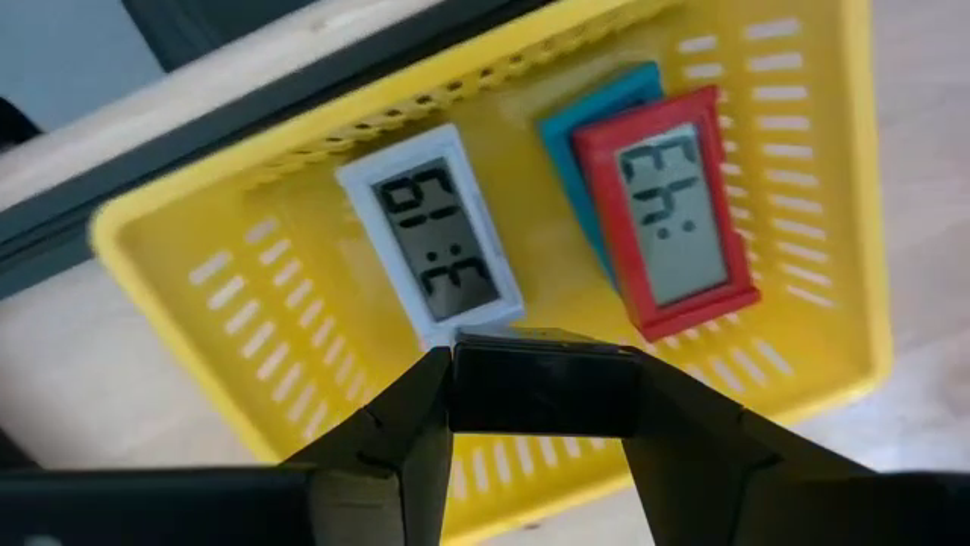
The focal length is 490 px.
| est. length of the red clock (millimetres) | 61 |
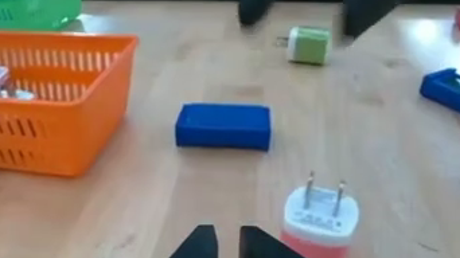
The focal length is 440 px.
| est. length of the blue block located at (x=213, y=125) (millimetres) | 60 |
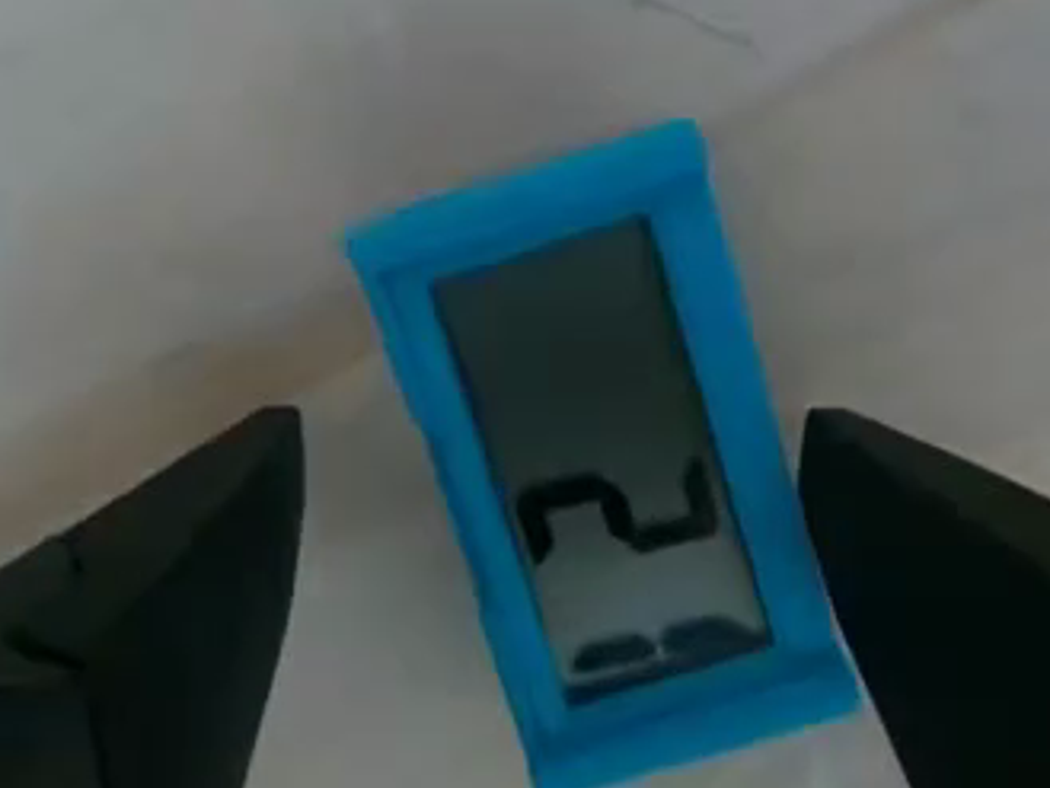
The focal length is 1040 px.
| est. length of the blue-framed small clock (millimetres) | 61 |
